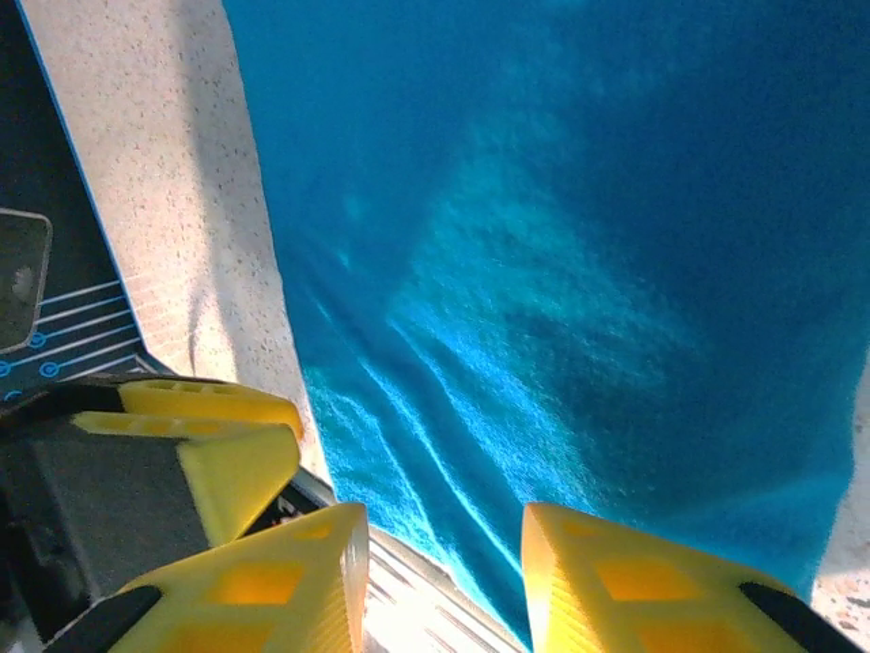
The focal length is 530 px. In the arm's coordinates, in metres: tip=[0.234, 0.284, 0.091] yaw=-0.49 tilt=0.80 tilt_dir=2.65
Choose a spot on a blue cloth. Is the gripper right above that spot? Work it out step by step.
Blue cloth: pixel (572, 234)
Spot straight below the gripper: (632, 383)
Error right in the image: about -0.021 m
Error up in the image: about 0.034 m
Image right, in the arm's axes = (cos(yaw), sin(yaw)) = (cos(-0.49), sin(-0.49)) = (0.882, -0.471)
Image up, in the arm's axes = (-sin(yaw), cos(yaw)) = (0.471, 0.882)
Move = error right * image right + error up * image up = -0.021 * (0.882, -0.471) + 0.034 * (0.471, 0.882) = (-0.003, 0.040) m
New position = tip + move = (0.234, 0.284) + (-0.003, 0.040) = (0.231, 0.324) m
Distance to move = sqrt((-0.003)^2 + 0.040^2) = 0.040 m
Lined up (within 0.02 m)? 0.040 >= 0.02, so no
